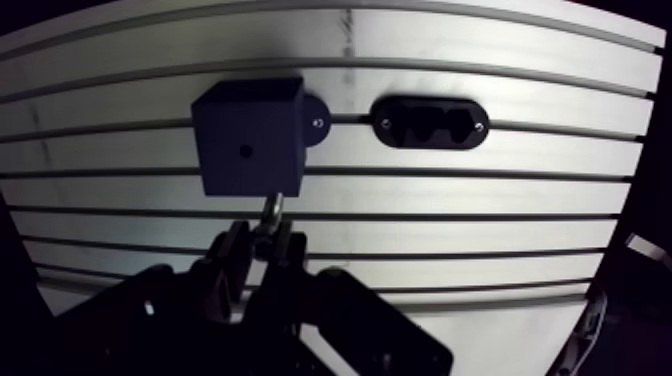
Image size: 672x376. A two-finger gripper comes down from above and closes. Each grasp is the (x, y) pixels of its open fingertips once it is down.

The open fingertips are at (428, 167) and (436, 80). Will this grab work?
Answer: Yes

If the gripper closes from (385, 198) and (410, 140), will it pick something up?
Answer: No

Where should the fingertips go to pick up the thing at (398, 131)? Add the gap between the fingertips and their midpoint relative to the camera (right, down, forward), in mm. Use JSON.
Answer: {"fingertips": [[427, 156], [436, 91]], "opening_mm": 60, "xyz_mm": [85, -63, 315]}

